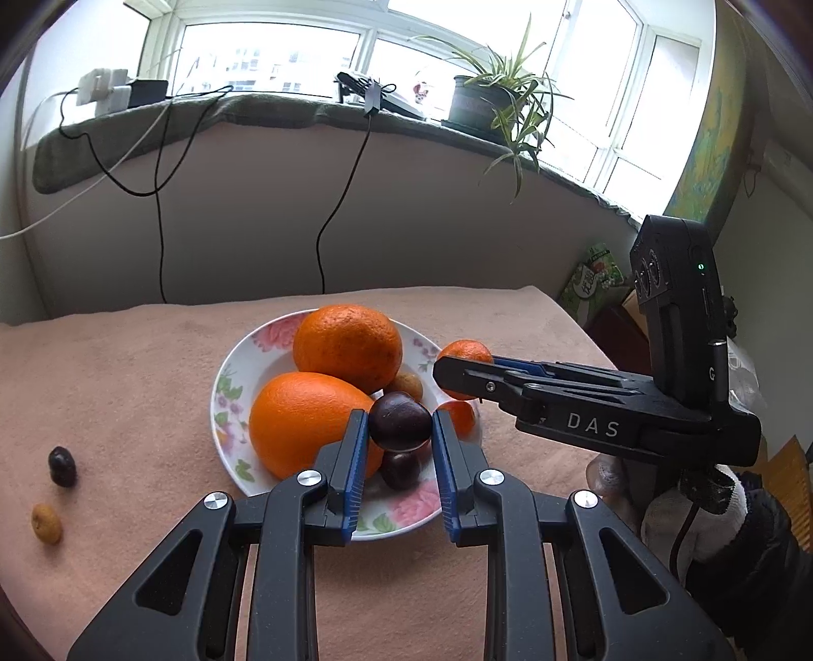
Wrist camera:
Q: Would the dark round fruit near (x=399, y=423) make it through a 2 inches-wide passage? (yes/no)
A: Yes.
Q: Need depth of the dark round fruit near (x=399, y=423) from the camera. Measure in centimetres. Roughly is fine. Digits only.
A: 11
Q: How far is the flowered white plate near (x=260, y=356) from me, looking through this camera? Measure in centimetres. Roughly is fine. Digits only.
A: 21
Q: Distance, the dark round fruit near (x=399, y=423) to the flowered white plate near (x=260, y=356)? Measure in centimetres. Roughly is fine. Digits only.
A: 14
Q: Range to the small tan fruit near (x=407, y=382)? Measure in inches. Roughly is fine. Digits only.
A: 9
